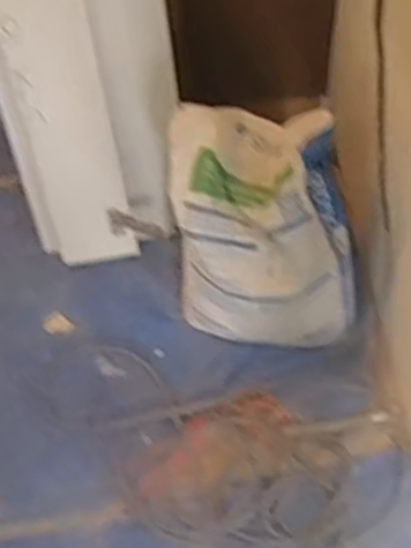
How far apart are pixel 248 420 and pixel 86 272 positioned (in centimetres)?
45.5

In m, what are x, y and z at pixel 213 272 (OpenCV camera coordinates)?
(0.014, -0.001, 1.356)

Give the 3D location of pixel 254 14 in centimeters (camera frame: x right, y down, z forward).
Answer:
(10.1, -51.1, 161.1)

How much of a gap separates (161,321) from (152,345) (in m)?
0.06

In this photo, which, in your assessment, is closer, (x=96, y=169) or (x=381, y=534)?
(x=381, y=534)

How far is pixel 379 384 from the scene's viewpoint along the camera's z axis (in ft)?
4.82

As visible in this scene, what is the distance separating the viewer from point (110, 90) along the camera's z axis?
4.886 feet

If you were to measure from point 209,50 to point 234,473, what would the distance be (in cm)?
82.4

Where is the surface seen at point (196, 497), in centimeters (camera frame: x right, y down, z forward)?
(-1.5, 39.3, 138.1)

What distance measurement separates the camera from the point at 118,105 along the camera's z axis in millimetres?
1507

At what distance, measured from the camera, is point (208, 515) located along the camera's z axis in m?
1.37

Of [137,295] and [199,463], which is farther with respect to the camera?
[137,295]

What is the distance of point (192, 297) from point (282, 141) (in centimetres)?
33.8

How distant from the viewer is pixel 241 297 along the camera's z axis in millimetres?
1358

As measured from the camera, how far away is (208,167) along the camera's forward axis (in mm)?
1319

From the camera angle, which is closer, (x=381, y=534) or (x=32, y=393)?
(x=381, y=534)

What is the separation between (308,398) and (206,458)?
23.6 cm

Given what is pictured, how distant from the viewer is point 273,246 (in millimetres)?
1306

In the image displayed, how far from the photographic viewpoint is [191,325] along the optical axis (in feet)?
5.16

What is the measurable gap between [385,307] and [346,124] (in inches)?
16.64

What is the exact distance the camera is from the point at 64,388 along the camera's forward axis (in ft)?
4.97
